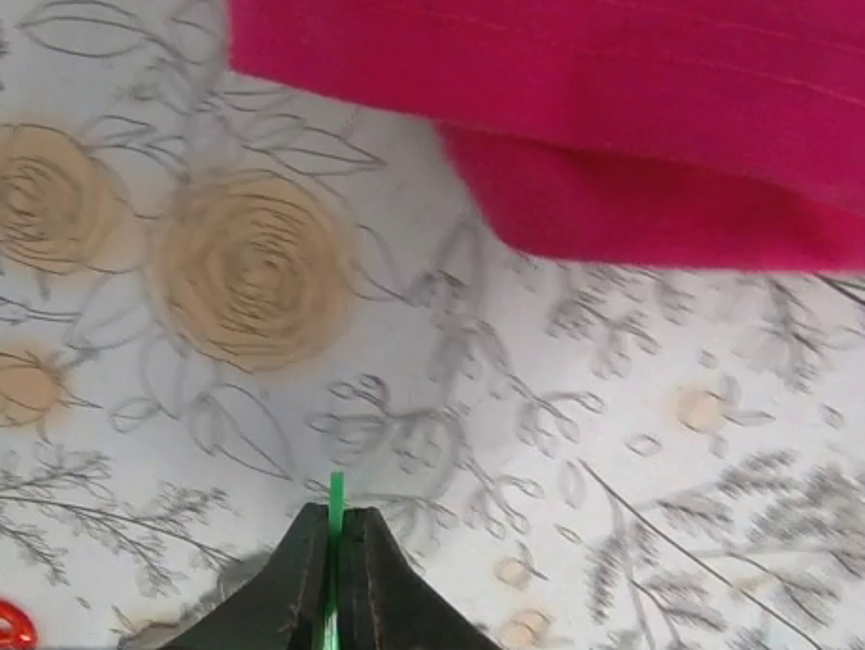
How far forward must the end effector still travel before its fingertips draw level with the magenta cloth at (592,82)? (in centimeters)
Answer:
1.7 cm
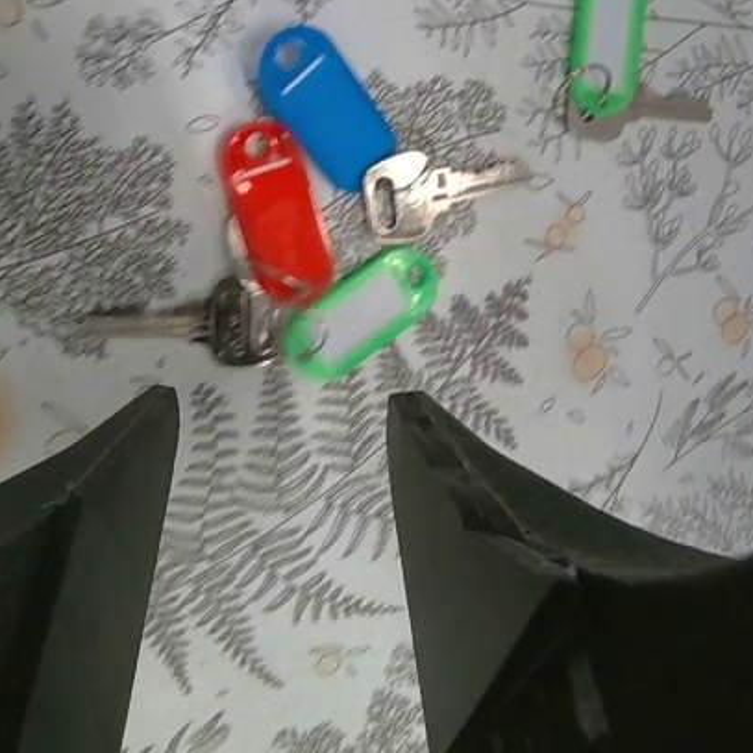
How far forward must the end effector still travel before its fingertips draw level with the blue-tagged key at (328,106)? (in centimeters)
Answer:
7.6 cm
